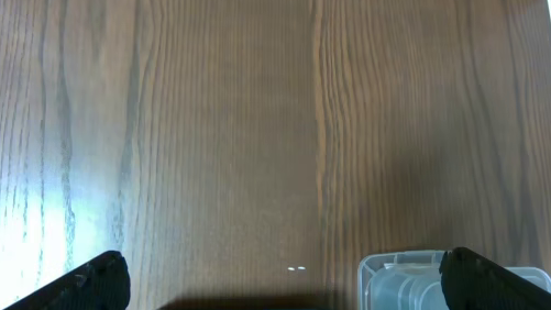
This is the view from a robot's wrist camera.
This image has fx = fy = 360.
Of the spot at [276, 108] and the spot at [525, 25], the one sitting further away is the spot at [525, 25].
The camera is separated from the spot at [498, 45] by 18 inches.
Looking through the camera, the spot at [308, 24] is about 16 inches away.
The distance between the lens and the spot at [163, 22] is 15 inches.
